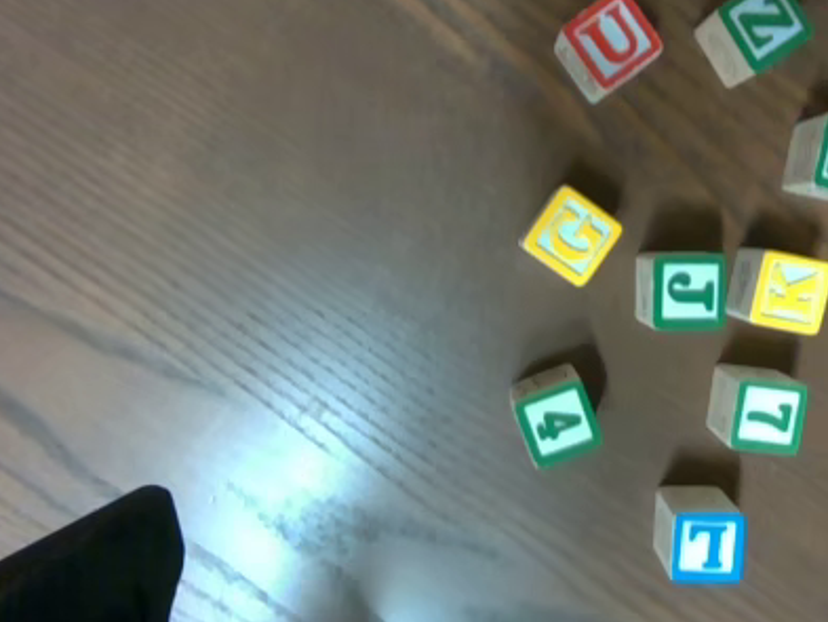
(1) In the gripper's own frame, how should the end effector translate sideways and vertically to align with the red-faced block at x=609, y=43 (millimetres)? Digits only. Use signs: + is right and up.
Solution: (+39, +40)
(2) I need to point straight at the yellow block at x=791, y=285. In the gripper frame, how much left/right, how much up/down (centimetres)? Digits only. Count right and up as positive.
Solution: (+11, -5)
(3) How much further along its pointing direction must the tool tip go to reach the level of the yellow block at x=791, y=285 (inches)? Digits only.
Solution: 7
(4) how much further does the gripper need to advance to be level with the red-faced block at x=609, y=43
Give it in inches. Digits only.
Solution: 8
